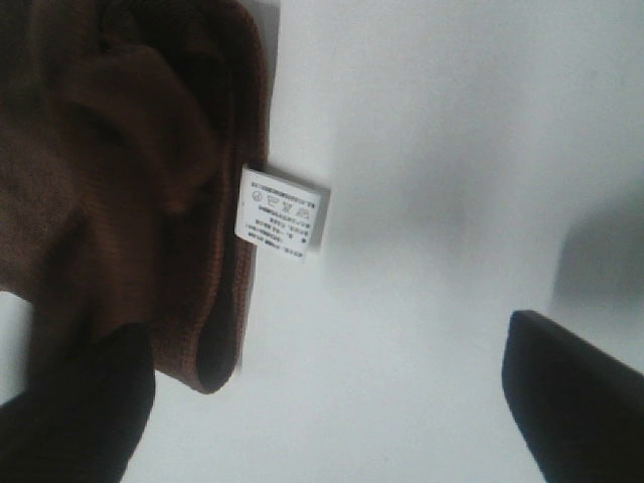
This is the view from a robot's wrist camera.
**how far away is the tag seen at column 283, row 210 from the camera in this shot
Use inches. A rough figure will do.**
Around 7 inches.

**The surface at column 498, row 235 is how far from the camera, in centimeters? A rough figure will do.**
The surface at column 498, row 235 sits about 15 centimeters away.

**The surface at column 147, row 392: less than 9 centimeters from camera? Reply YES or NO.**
NO.

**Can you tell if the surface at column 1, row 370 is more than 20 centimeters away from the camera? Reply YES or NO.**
YES.

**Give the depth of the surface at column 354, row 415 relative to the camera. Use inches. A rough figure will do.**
About 7 inches from the camera.

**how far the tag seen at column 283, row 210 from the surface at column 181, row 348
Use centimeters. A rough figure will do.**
Around 7 centimeters.

